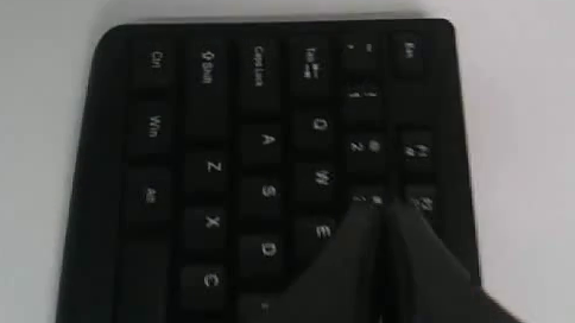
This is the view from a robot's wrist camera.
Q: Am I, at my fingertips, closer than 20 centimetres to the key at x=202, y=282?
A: yes
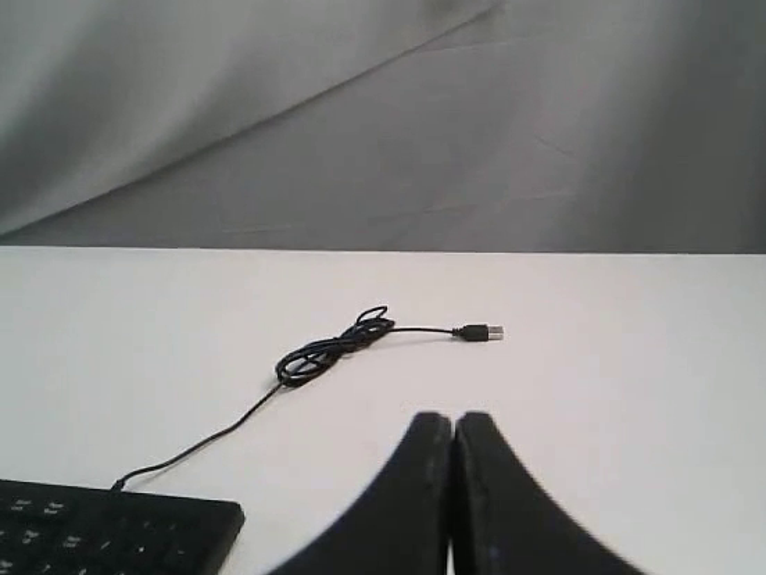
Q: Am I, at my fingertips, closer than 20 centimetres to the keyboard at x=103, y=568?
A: no
